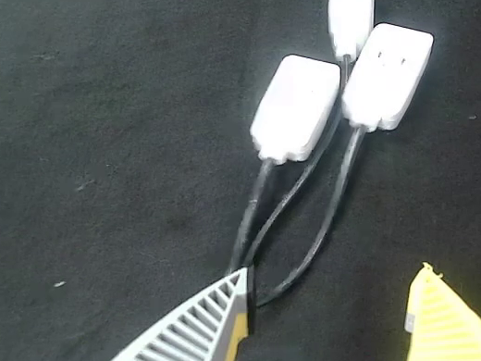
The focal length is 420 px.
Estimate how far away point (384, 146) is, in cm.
20.7
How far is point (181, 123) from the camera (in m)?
0.228
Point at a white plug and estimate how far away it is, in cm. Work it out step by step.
Location: (391, 63)
Endpoints: (363, 126), (407, 29)
Span in the image = √((407 - 363)² + (126 - 29)²) = 107 px
True span ≈ 5.3 cm
Distance from the camera = focal length · true span / span in the image = 420 · 5.3 / 107 = 20.8 cm
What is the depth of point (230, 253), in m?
0.198
